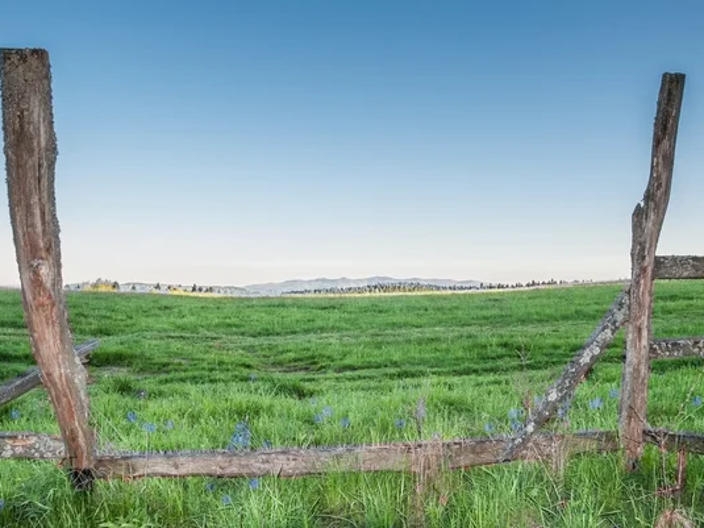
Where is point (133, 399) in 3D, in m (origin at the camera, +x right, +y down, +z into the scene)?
(-3.52, 2.18, 11.37)

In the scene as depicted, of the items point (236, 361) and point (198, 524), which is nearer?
point (198, 524)

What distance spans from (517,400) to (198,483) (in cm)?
476

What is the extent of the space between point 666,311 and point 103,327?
21451 millimetres

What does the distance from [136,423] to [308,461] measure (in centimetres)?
392

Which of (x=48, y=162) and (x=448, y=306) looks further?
(x=448, y=306)

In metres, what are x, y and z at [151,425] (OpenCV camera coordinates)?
(-1.88, 1.52, 6.64)

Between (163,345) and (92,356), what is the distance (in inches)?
91.7

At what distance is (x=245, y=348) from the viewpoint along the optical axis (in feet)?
71.7

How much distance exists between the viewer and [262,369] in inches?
693

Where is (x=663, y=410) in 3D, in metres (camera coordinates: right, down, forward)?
(3.67, 1.72, 8.34)

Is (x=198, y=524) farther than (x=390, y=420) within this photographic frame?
No

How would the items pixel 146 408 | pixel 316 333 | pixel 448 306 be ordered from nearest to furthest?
pixel 146 408 < pixel 316 333 < pixel 448 306

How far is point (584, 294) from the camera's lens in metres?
38.6

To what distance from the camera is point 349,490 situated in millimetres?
4887

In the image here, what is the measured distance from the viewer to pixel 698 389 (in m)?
9.15

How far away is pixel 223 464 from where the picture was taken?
15.9 feet

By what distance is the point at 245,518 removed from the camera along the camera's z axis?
4.52 m

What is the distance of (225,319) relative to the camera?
95.5 ft

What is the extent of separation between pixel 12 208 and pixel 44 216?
0.21 metres

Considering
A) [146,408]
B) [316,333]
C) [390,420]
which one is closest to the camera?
[390,420]

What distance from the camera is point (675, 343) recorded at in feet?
17.9

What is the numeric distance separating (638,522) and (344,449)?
199 cm
